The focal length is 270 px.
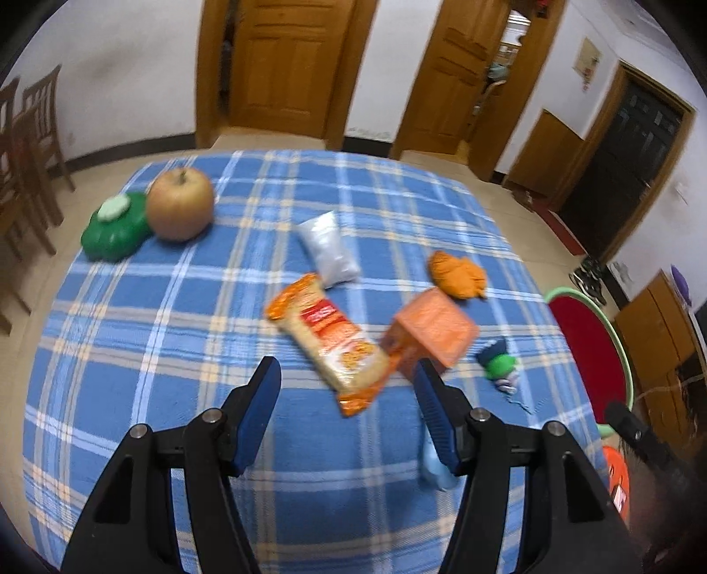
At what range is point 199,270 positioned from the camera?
0.204 meters

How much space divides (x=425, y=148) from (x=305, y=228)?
7.554ft

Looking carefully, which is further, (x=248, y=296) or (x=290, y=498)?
(x=248, y=296)

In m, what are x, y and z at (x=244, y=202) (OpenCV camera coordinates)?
(-0.115, -0.098, 0.269)

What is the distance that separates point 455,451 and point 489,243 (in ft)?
1.060

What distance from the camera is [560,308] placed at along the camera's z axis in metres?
0.354

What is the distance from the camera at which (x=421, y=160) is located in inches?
75.99

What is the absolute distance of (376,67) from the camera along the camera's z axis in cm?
121.5

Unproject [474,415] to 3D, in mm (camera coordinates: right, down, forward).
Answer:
(39, 39, 73)

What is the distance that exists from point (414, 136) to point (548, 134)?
1.251 m

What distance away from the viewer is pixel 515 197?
199.8 centimetres

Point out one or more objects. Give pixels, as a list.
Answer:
- green container [116, 228]

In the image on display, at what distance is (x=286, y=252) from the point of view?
0.236 metres

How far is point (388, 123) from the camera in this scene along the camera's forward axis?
5.116 feet

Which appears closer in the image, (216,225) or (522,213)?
(216,225)

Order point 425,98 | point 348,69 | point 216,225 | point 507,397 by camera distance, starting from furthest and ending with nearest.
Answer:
point 425,98 → point 348,69 → point 216,225 → point 507,397

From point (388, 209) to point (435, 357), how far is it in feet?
0.696

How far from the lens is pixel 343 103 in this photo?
55.77 inches
